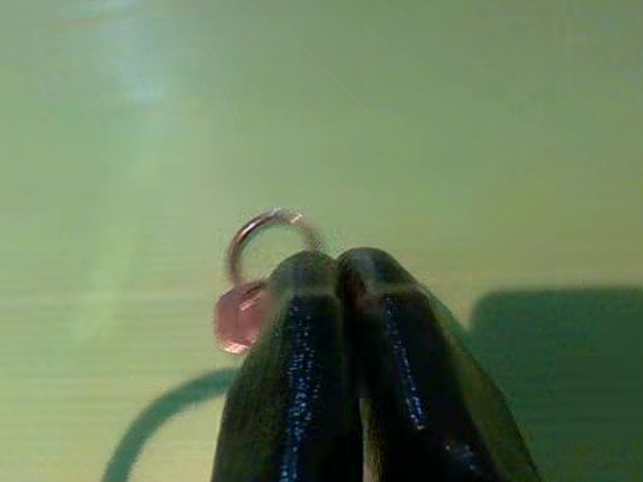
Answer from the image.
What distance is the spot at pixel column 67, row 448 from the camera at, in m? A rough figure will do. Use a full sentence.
Relative to the camera, the spot at pixel column 67, row 448 sits at a depth of 0.12 m.

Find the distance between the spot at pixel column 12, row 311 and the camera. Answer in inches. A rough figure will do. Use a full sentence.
Relative to the camera, the spot at pixel column 12, row 311 sits at a depth of 5 in.

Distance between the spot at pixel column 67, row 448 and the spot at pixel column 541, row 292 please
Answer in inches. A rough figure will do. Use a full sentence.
distance from the spot at pixel column 67, row 448 to the spot at pixel column 541, row 292 is roughly 4 in

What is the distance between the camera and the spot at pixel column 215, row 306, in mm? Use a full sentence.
The spot at pixel column 215, row 306 appears at a camera distance of 128 mm.

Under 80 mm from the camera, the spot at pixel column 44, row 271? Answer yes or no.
no

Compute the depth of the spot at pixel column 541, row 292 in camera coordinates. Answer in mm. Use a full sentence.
The range from the camera to the spot at pixel column 541, row 292 is 118 mm.

